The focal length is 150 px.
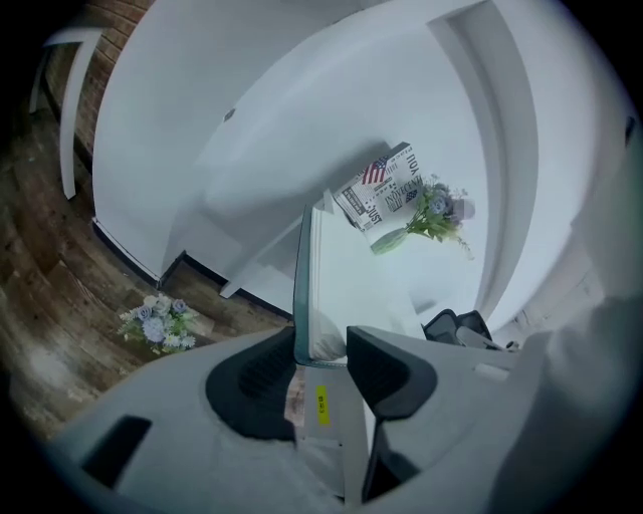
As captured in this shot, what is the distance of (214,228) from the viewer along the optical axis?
1.665 feet

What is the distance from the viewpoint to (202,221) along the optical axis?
0.484 m

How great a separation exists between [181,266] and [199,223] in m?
0.307

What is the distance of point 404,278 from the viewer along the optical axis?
748 millimetres

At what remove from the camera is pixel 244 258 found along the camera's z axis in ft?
2.000

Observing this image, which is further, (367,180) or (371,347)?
(367,180)

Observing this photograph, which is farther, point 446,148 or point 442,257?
point 442,257

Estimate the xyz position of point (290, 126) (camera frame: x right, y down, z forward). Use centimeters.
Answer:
(-8.1, -33.7, 32.5)

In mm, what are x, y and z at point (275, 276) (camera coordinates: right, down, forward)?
(-215, 103, 692)

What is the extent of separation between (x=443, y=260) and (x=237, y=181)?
3.211ft

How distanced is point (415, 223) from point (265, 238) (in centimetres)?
51.9

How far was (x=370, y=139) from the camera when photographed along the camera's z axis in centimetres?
34.8

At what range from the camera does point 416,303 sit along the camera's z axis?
95.2 cm

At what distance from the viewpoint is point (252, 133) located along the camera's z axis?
1.057ft

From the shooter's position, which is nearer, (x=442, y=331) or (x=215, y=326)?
(x=215, y=326)

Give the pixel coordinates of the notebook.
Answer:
[315,290]

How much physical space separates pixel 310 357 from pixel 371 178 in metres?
0.410

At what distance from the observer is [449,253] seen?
25.37 inches
